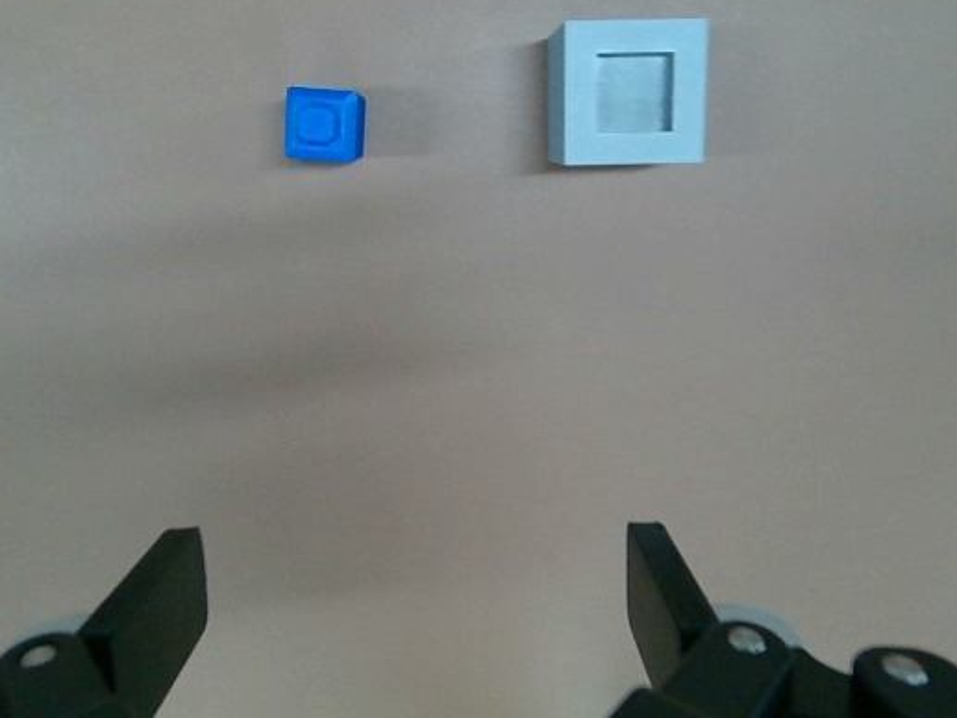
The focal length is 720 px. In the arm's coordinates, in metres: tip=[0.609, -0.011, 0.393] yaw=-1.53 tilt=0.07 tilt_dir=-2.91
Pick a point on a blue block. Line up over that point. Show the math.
Blue block: pixel (626, 78)
Spot straight below the gripper: (449, 244)
Gap right in the picture ≈ 0.119 m
Gap up in the picture ≈ 0.115 m
Picture right, in the arm's axes = (cos(yaw), sin(yaw)) = (cos(-1.53), sin(-1.53)) = (0.041, -0.999)
Picture up, in the arm's axes = (-sin(yaw), cos(yaw)) = (0.999, 0.041)
Move = gap right * picture right + gap up * picture up = 0.119 * (0.041, -0.999) + 0.115 * (0.999, 0.041) = (0.120, -0.114) m
New position = tip + move = (0.609, -0.011) + (0.120, -0.114) = (0.729, -0.125) m
Distance to move = sqrt(0.120^2 + (-0.114)^2) = 0.166 m
Lined up before the move (within 0.02 m)? 0.166 >= 0.02, so no
